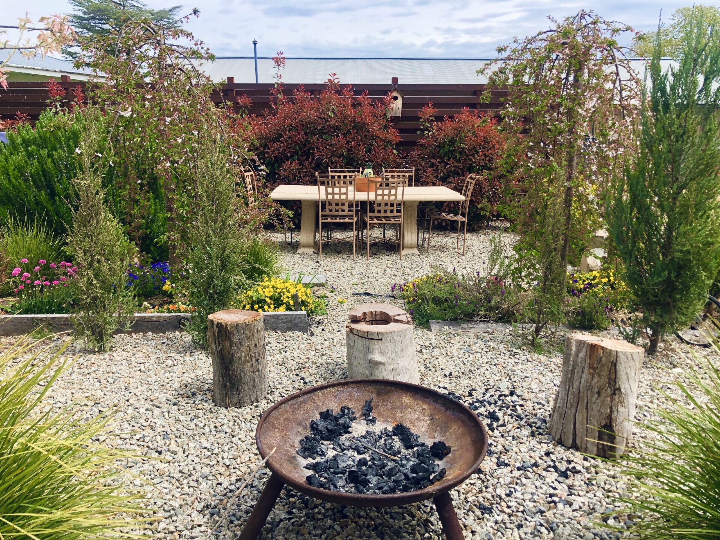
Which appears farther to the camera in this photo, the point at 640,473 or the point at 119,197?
the point at 119,197

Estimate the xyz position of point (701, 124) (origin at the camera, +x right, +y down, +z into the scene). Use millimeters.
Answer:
(2325, -992, 3439)

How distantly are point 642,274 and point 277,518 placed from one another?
3.05m

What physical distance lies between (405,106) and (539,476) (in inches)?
347

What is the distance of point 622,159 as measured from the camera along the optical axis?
4.11 metres

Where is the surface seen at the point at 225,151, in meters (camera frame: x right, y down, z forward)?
(-1.24, -1.09, 4.64)

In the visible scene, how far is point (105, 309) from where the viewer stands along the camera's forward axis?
3719 mm

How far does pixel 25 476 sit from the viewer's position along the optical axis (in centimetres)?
147

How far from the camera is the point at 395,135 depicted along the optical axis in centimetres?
923

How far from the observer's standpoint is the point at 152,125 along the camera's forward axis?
4.42m

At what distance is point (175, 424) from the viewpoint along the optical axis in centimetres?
283

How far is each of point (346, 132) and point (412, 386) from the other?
7241 millimetres

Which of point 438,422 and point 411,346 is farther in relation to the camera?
point 411,346

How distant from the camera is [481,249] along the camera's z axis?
306 inches

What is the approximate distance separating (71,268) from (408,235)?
4669 millimetres

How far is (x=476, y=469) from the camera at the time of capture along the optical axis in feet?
6.39

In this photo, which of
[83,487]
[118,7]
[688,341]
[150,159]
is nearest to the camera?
[83,487]

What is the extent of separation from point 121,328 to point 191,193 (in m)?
1.30

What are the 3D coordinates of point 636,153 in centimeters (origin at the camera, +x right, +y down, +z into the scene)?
(209, -88, 382)

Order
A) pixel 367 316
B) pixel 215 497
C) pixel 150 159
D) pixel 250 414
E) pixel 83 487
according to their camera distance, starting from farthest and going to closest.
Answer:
pixel 150 159, pixel 367 316, pixel 250 414, pixel 215 497, pixel 83 487

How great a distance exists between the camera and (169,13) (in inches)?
1257

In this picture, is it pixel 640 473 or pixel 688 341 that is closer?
pixel 640 473

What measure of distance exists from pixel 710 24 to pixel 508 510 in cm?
351
